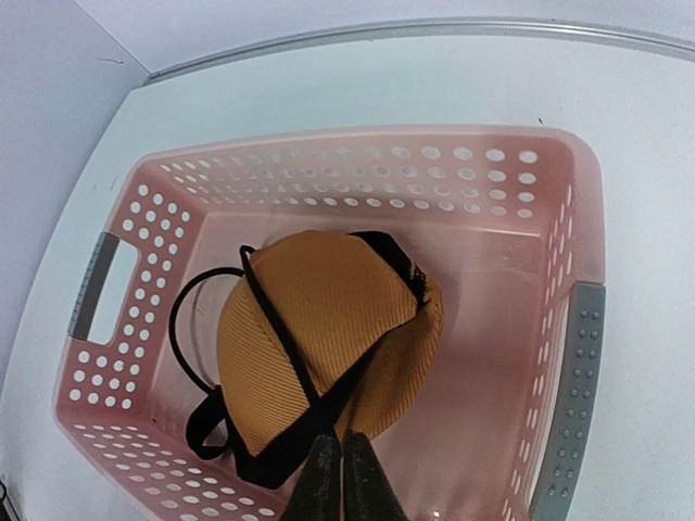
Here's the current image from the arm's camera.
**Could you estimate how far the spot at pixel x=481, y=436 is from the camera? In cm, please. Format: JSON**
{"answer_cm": 17.0}

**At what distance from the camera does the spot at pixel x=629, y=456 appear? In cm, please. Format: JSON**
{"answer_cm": 13.3}

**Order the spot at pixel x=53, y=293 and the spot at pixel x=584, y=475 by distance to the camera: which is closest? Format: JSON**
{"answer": "spot at pixel x=584, y=475"}

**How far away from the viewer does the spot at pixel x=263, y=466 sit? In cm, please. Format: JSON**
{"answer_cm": 16.5}

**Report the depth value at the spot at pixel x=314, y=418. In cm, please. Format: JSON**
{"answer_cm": 15.5}

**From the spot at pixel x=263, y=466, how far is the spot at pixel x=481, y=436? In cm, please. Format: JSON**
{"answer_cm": 11.2}

